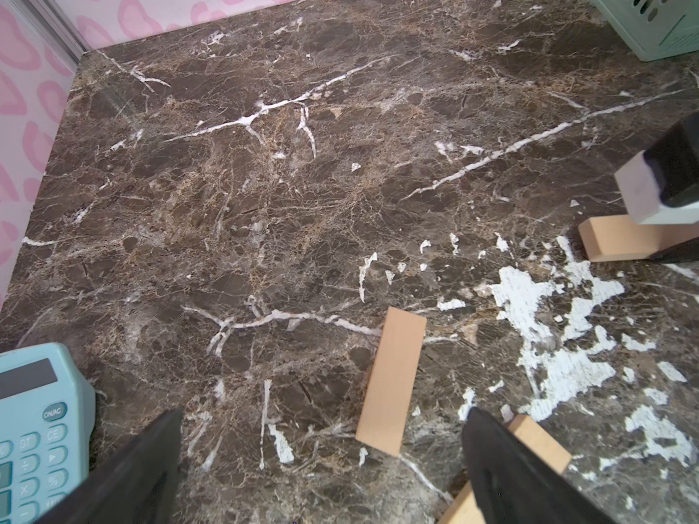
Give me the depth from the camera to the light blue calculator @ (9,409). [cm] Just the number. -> 22
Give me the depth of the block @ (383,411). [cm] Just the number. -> 20
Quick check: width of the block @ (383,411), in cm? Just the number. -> 3
